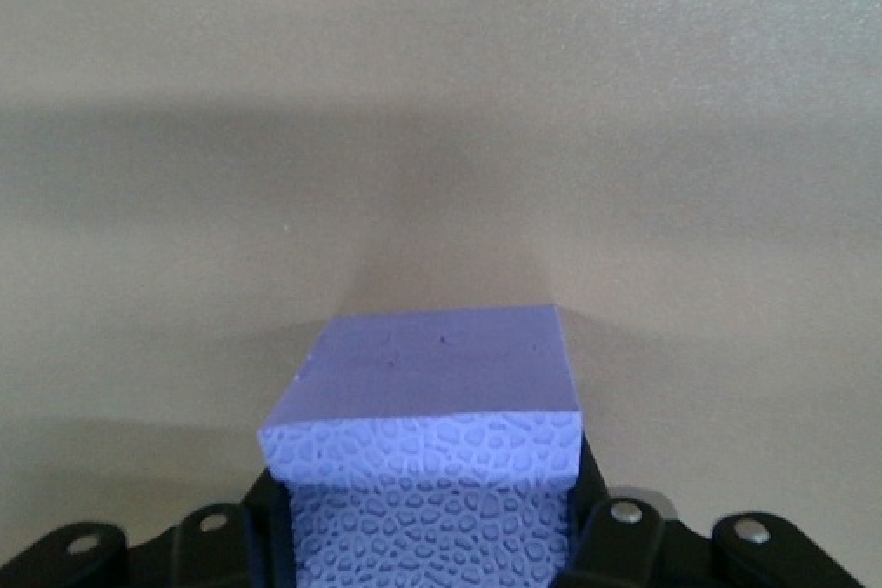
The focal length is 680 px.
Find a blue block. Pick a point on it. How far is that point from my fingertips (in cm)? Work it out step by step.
Where the fingertips would meet: pixel (438, 449), depth ≈ 16.4 cm
Blue block: pixel (421, 437), depth ≈ 12.4 cm
Ahead = object depth − fingertip depth = 12.4 − 16.4 = -4.0 cm
Right of the fingertips ≈ 0.0 cm
Down from the fingertips ≈ -1.7 cm
Straight-line distance = √(ahead² + right² + down²) = √((-4.0)² + 0.0² + (-1.7)²) = 4.3 cm
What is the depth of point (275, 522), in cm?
12.1
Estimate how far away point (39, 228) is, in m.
0.176
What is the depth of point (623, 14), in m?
0.160
